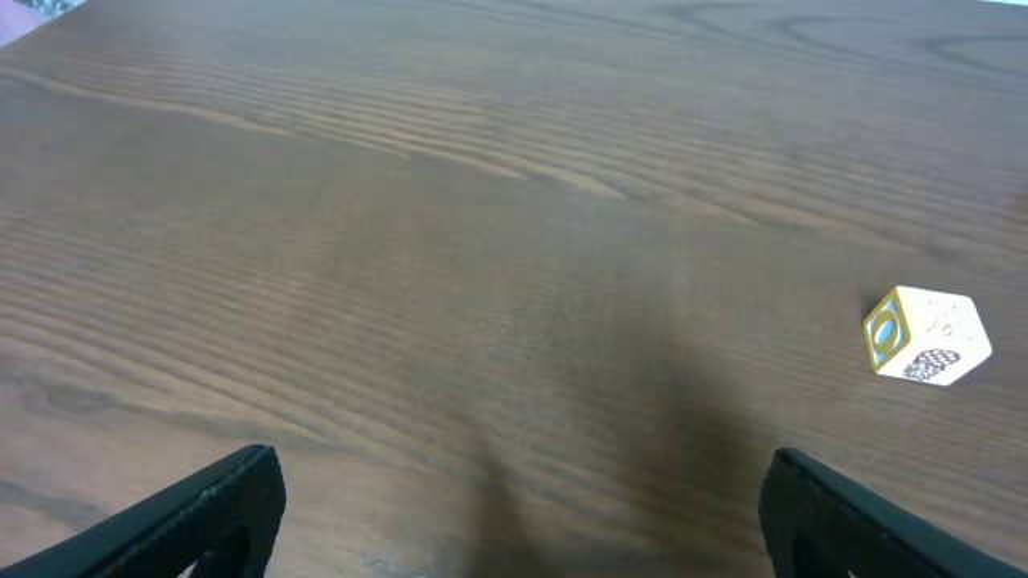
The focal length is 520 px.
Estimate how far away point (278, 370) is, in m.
0.237
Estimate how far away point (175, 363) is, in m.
0.239
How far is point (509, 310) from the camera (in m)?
0.256
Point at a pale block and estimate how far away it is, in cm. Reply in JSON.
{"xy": [926, 337], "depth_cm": 21.0}
